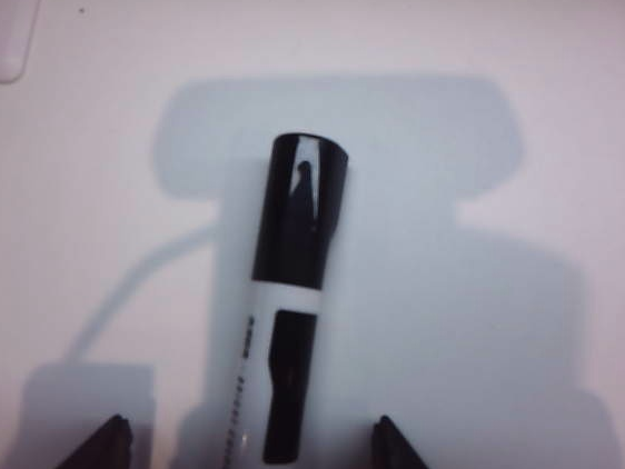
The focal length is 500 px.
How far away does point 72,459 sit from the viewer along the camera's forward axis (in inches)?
3.19

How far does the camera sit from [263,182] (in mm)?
121

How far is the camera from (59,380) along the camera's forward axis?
119 millimetres

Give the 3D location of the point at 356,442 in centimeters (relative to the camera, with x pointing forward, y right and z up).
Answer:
(11.1, 1.0, -4.6)

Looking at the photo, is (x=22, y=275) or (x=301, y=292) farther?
(x=22, y=275)

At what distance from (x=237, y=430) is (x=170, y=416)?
0.02 metres

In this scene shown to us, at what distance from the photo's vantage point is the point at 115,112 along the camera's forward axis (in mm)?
126

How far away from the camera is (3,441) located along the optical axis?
11.8 centimetres

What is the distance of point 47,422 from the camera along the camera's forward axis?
0.385ft

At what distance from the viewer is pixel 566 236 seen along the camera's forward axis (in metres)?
0.11

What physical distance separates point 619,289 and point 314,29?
0.09 meters

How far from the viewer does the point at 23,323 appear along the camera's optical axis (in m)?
0.12

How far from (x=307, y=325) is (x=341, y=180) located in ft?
0.10

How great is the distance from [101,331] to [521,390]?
96 mm

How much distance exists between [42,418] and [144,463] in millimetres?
27

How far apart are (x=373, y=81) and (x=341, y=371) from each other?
0.07 meters

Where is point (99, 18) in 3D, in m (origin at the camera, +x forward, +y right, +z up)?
(0.130, -0.055, 0.055)

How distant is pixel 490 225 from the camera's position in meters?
0.12

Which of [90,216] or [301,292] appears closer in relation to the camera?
[301,292]

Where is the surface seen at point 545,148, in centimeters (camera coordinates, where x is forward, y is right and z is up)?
(11.6, 5.3, 1.9)
